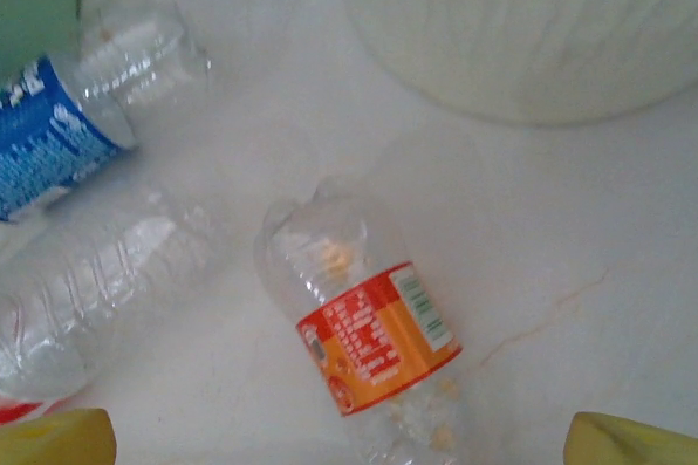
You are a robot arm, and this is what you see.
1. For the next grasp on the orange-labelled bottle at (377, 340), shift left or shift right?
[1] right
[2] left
1
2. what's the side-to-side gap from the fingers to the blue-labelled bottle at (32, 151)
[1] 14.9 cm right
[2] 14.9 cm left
2
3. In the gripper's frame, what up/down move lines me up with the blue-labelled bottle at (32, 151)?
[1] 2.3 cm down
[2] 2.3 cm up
2
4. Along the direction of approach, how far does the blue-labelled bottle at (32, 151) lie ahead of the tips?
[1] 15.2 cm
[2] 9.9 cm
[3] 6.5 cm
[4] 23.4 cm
1
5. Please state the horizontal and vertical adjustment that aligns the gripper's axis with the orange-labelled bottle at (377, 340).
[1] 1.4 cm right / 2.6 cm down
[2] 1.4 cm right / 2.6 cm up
1
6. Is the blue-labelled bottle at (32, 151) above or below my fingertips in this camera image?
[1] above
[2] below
1
